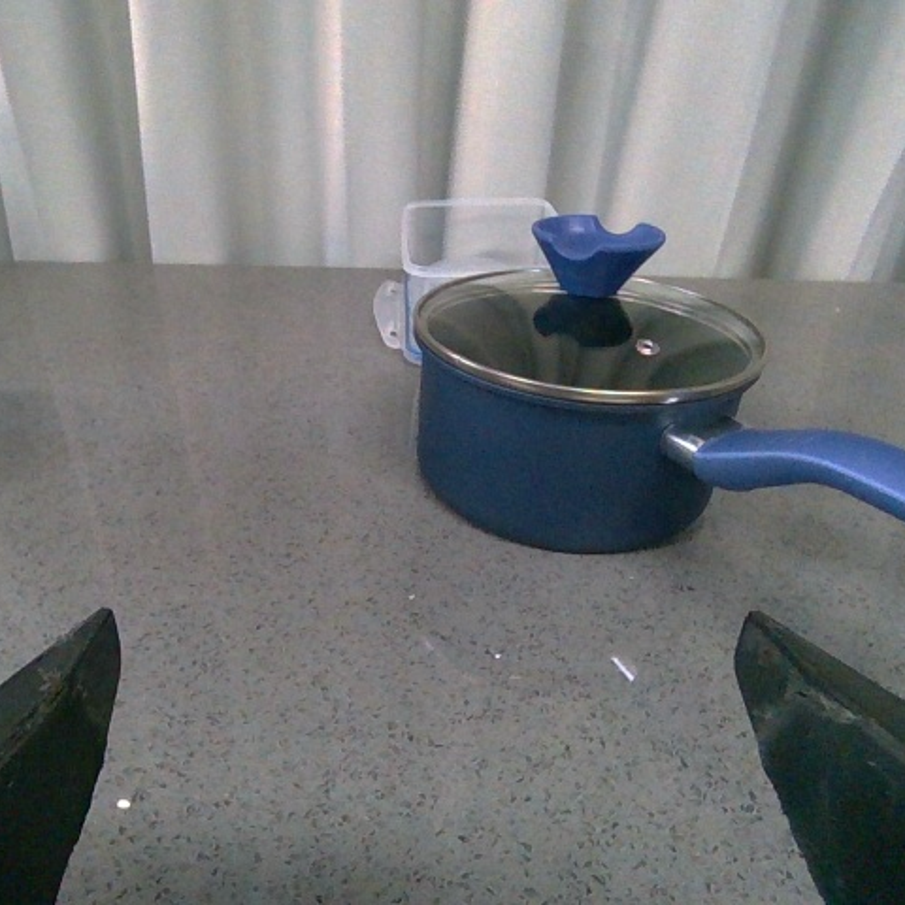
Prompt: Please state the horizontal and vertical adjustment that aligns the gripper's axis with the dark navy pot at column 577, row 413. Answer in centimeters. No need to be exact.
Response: The gripper should go 9 centimeters to the right and 7 centimeters down.

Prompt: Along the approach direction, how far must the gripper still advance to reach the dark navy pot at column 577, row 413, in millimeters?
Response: Roughly 214 millimeters ahead of the tips.

